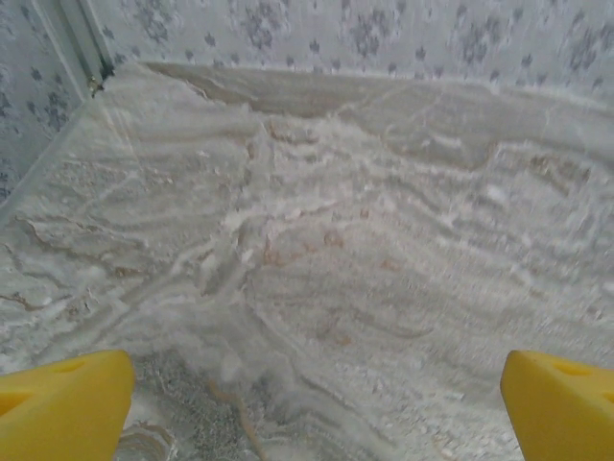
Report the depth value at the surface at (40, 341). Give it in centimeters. 21.5
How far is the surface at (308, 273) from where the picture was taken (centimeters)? 25.0
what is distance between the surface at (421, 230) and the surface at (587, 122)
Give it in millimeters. 236
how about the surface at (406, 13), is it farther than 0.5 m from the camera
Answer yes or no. no
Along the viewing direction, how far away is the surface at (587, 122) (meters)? 0.366
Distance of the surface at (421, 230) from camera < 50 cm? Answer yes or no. yes
